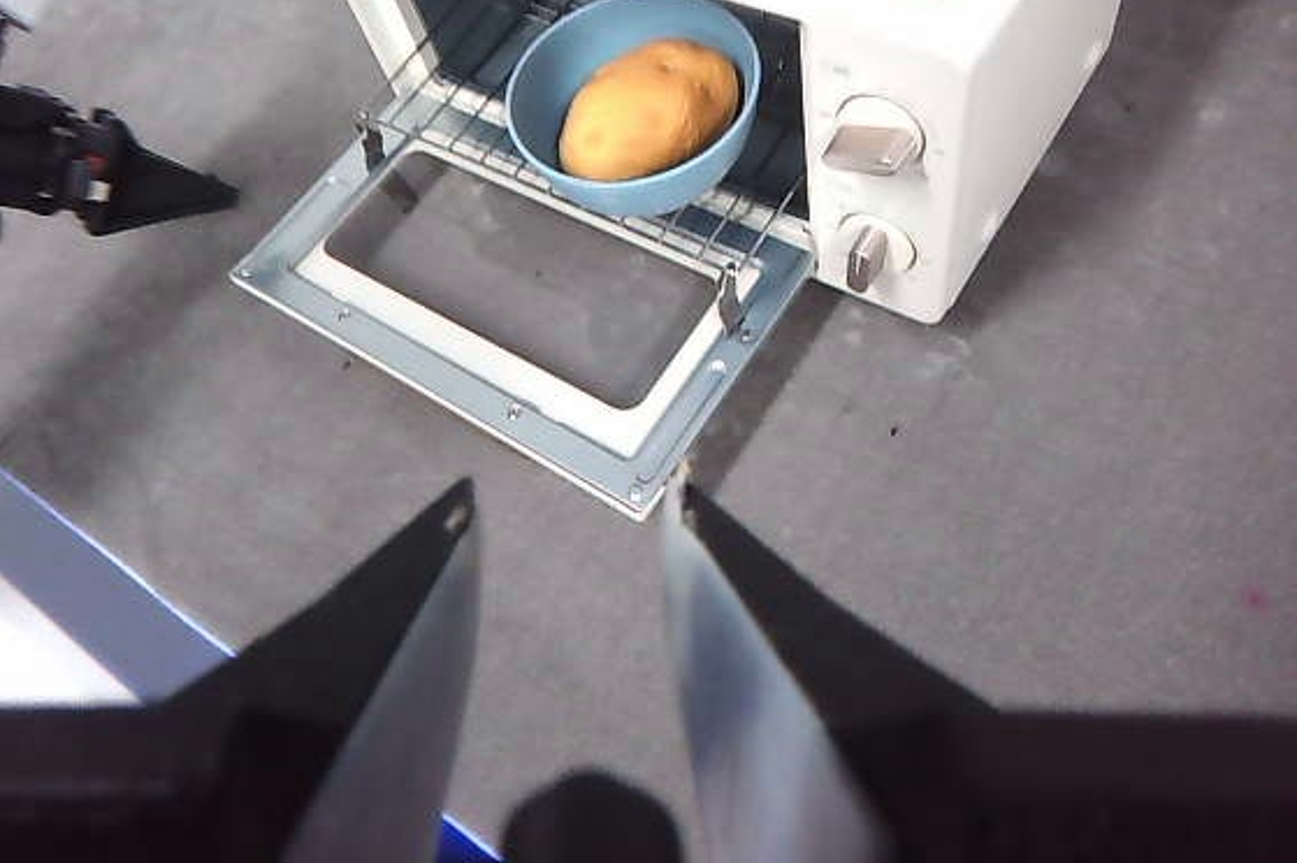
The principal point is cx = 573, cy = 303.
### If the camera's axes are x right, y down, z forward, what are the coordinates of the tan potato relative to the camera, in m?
[0.039, -0.090, 0.472]

